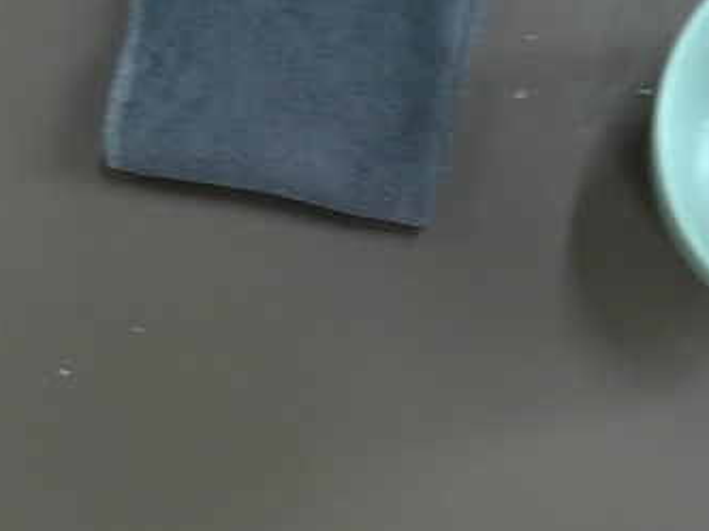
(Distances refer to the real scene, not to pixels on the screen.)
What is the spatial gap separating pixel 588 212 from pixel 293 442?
136 mm

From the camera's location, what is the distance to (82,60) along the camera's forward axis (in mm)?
375

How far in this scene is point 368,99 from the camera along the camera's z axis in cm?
36.3

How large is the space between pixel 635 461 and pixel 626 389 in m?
0.026

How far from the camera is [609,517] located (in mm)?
349

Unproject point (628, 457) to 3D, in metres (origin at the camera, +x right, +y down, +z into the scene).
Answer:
(0.099, 0.069, 0.352)

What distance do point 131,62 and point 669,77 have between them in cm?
18.9

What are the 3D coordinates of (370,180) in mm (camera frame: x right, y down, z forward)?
(6, -31, 360)

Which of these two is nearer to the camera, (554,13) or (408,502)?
(408,502)

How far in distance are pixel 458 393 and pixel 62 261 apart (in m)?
0.153

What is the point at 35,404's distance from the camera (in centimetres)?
35.8

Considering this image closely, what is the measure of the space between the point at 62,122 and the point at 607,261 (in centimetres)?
20.7

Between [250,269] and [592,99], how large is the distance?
14.0cm

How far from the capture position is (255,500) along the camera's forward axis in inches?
13.85

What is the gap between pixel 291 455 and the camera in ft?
1.161

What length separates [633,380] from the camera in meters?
0.356

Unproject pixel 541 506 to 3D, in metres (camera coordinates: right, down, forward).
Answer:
(0.067, 0.087, 0.350)

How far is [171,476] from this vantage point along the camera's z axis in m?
0.353

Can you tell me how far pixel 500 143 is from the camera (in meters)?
0.369
